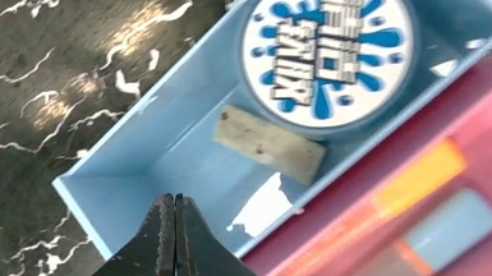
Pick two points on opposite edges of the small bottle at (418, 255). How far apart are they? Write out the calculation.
True size ≈ 2.1 cm
Opposite edges: (404, 237), (433, 274)
Size in the image = sqrt((433 - 404)^2 + (274 - 237)^2) = 47 px
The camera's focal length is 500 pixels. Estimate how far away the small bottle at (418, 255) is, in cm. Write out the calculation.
Distance from the camera = focal length * true size / size in the image = 500 * 2.1 / 47 = 22.3 cm
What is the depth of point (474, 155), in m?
0.242
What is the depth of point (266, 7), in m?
0.187
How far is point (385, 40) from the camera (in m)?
0.176
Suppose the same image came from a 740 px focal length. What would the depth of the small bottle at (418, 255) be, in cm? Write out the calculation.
Distance from the camera = focal length * true size / size in the image = 740 * 2.1 / 47 = 33.1 cm
